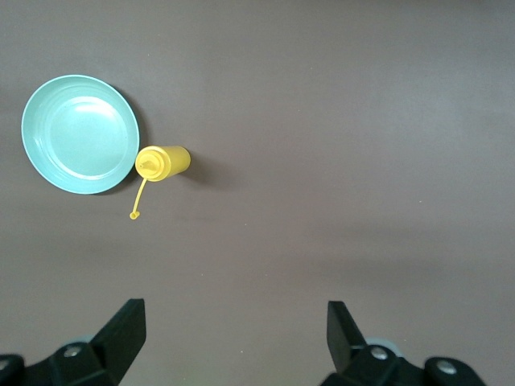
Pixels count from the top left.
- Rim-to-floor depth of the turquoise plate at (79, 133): 1.9 centimetres
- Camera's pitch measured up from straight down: 9°
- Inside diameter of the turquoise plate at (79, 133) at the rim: 18.7 centimetres
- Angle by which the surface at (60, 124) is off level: 4°
